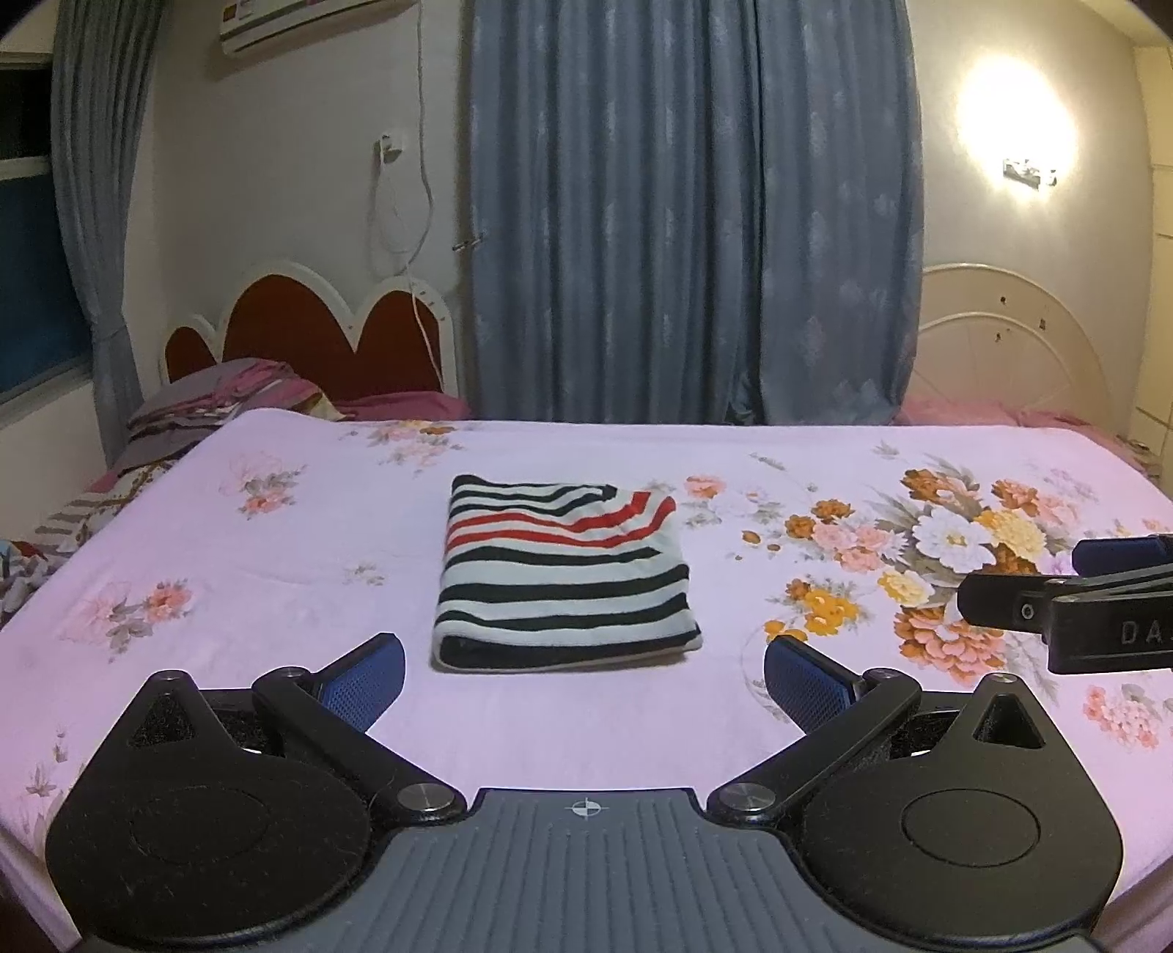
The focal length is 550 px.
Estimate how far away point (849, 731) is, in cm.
7.5
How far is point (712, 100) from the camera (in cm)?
140.2
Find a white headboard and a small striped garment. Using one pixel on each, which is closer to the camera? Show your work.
White headboard: pixel (1011, 344), depth ≈ 171.9 cm
Small striped garment: pixel (564, 578), depth ≈ 47.5 cm
Comparison: 47.5 < 171.9
Closer: small striped garment
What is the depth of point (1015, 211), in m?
1.490
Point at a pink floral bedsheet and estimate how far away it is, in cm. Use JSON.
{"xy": [256, 586], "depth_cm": 49.8}
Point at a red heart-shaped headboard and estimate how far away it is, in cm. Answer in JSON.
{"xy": [322, 330], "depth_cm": 184.0}
